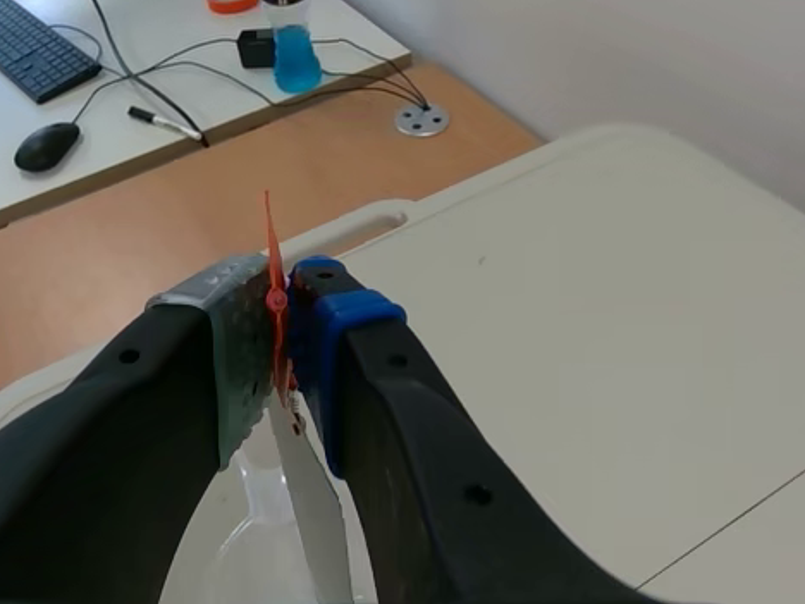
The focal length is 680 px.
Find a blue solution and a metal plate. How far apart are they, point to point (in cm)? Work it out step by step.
Blue solution: at (298, 73), depth: about 98.5 cm
Metal plate: at (417, 123), depth: about 92.6 cm
Gap across the image: about 18.8 cm
Depth gap = 98.5 - 92.6 = 5.9 cm
Straight-line distance = sqrt(gap across the image^2 + depth gap^2) = sqrt(18.8^2 + 5.9^2) = 19.7 cm
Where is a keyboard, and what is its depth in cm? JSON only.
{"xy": [35, 55], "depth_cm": 110.3}
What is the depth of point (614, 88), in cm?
72.7
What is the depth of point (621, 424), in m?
0.35
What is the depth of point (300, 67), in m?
0.98
